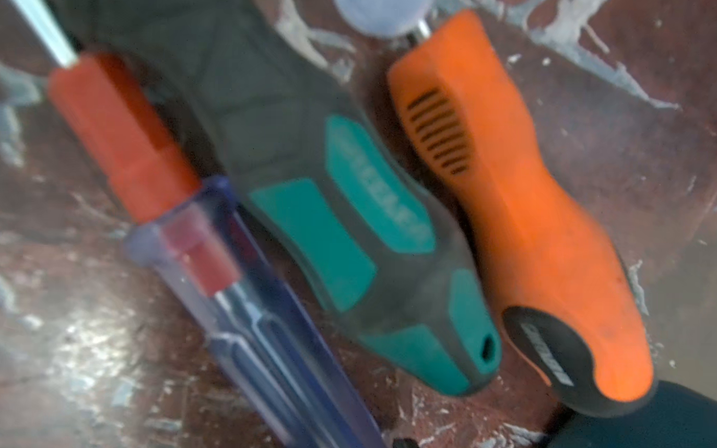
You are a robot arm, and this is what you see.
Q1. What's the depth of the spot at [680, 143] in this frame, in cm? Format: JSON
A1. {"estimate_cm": 11.5}

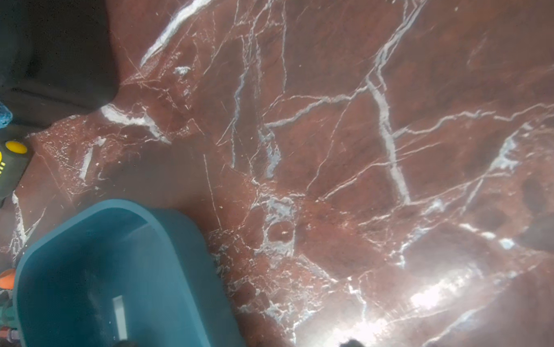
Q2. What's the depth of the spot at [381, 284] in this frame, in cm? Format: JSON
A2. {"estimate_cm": 19.4}

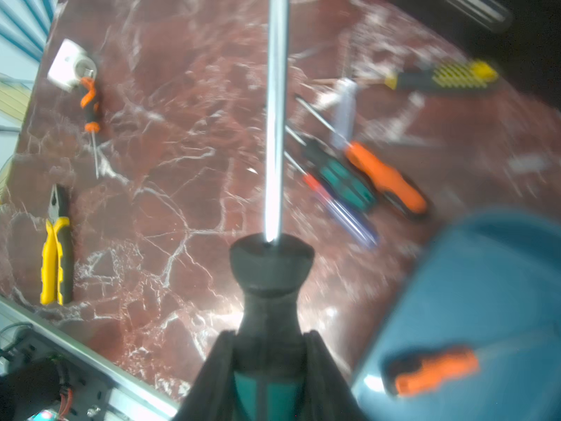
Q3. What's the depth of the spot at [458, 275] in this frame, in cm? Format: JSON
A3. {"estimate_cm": 24.5}

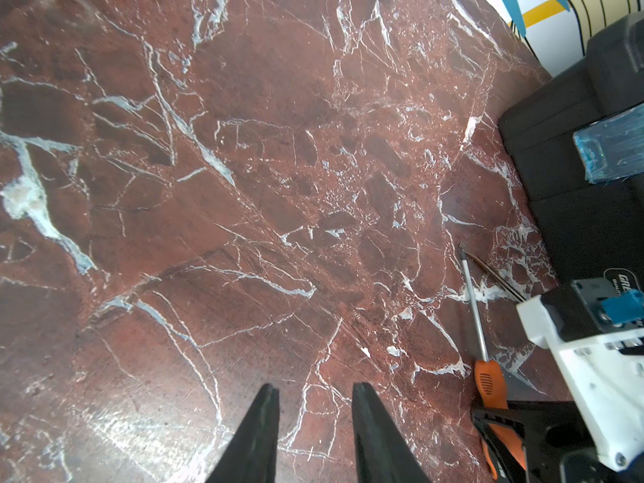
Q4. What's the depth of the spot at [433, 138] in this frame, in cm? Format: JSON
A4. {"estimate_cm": 27.8}

